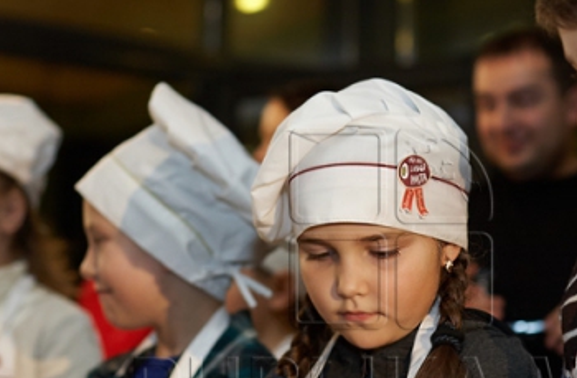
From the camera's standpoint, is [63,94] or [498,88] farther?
[63,94]

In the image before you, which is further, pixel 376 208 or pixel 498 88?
pixel 498 88

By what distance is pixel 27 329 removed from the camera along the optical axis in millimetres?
2412

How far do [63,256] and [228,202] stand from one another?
35.4 inches

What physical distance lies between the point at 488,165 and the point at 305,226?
1763 mm

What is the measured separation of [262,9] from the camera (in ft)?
15.1

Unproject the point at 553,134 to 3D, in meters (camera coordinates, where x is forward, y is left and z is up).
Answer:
(2.66, -0.62, 0.13)

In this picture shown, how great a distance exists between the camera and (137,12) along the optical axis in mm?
4439

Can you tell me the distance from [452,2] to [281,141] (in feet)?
8.83

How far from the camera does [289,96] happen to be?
2737 millimetres

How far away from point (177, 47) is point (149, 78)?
0.16 metres

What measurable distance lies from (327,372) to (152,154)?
26.1 inches

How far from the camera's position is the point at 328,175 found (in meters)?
1.61

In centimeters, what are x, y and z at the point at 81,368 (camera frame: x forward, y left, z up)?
(235, 42, -36)

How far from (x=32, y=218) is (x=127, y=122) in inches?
65.4

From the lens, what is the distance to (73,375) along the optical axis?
2340 millimetres

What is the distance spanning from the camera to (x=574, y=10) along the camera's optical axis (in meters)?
1.32

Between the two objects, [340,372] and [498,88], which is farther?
[498,88]

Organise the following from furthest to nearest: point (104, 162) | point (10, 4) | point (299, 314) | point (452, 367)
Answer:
point (10, 4) > point (104, 162) > point (299, 314) > point (452, 367)

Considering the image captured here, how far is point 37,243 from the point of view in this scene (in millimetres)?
2631

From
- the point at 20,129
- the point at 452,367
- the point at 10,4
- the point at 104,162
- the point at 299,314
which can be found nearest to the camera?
the point at 452,367

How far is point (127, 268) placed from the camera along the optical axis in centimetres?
212

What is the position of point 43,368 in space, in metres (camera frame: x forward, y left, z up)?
(2.36, 0.50, -0.37)
